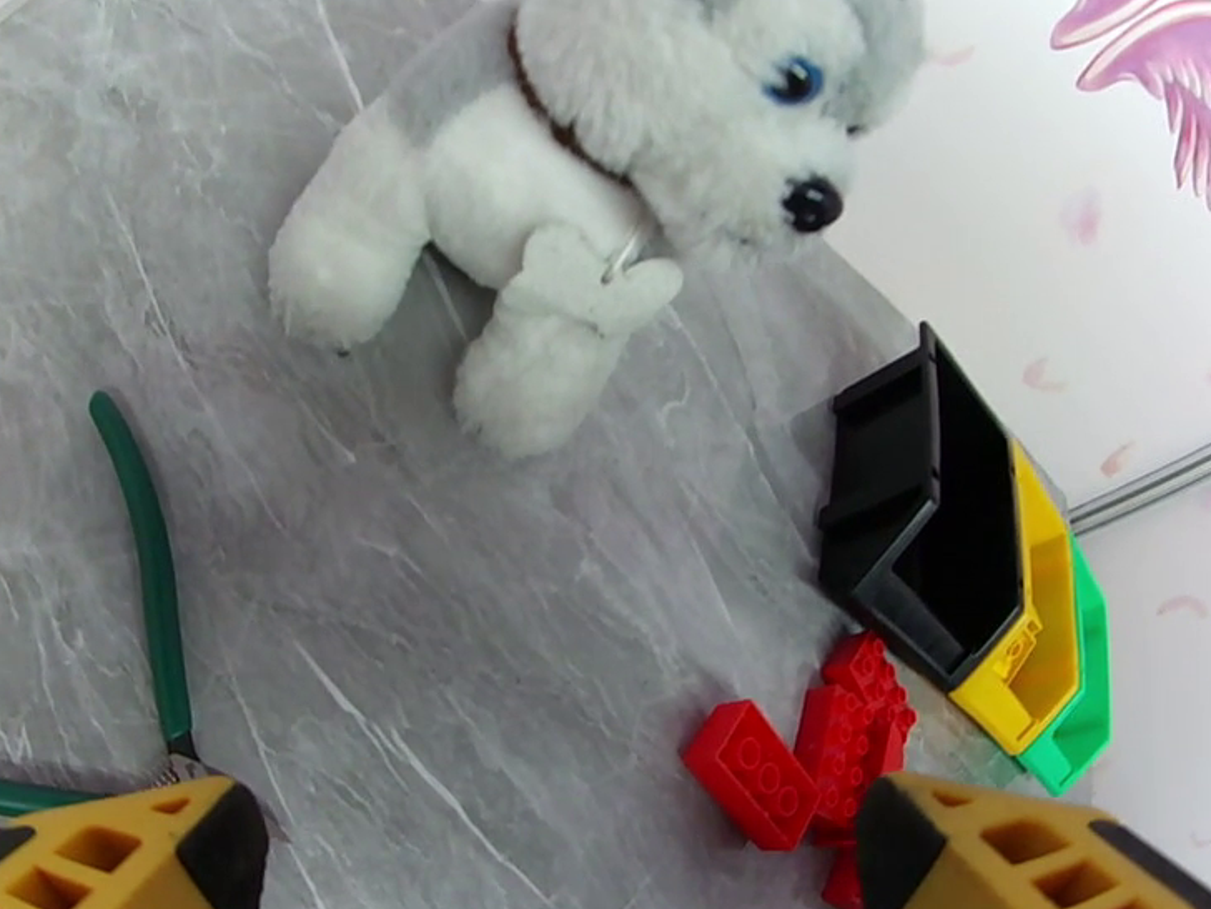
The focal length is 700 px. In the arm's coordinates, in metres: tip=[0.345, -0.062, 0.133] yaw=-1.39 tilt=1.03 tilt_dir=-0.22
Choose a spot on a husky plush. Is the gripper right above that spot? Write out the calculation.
Husky plush: pixel (617, 158)
Going straight down, the gripper lands at: (336, 791)
Gap right in the picture ≈ 0.014 m
Gap up in the picture ≈ 0.145 m
Picture right, in the arm's axes = (cos(yaw), sin(yaw)) = (cos(-1.39), sin(-1.39)) = (0.180, -0.984)
Picture up, in the arm's axes = (-sin(yaw), cos(yaw)) = (0.984, 0.180)
Move = gap right × picture right + gap up × picture up = 0.014 × (0.180, -0.984) + 0.145 × (0.984, 0.180) = (0.145, 0.012) m
Goal = tip + move = (0.345, -0.062) + (0.145, 0.012) = (0.490, -0.050) m
Distance to move = √(0.145² + 0.012²) = 0.145 m
Lined up (within 0.02 m)? 0.145 ≥ 0.02, so no
